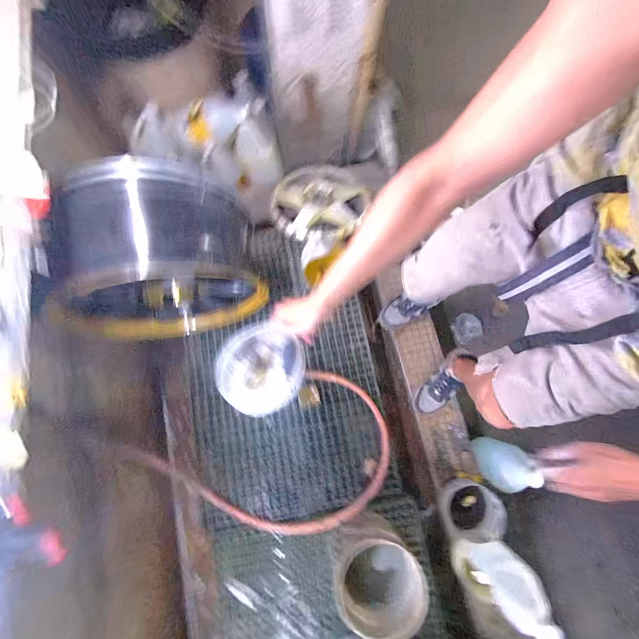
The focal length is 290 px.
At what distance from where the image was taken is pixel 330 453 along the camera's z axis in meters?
0.901

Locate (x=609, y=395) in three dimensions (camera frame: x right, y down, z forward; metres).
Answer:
(0.425, 0.112, 0.424)

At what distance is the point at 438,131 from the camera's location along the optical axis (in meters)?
1.224

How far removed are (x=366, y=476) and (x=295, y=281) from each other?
661 mm

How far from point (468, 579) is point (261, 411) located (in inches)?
34.88

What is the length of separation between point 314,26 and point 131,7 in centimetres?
47.3

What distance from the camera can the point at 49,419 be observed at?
717mm

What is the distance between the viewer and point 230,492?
0.853m

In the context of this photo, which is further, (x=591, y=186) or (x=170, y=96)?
(x=170, y=96)

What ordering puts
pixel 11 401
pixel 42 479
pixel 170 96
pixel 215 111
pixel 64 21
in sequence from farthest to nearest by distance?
pixel 170 96
pixel 215 111
pixel 64 21
pixel 42 479
pixel 11 401

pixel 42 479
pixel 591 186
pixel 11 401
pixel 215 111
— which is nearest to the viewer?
pixel 11 401

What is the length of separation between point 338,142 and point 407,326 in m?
0.811

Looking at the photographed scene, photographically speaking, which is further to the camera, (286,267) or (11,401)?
(286,267)

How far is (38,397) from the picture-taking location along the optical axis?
71.8 centimetres

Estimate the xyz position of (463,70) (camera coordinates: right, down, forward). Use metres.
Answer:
(0.531, -0.921, 1.068)

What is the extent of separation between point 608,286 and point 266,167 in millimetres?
1162

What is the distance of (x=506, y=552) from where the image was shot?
767mm

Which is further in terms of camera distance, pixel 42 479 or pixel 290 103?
pixel 290 103

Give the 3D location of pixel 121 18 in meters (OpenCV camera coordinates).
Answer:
(-0.525, -0.801, 0.769)

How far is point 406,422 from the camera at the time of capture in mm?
1018

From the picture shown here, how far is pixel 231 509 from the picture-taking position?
0.848m

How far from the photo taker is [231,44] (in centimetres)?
72.8

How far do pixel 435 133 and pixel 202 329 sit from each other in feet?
4.045
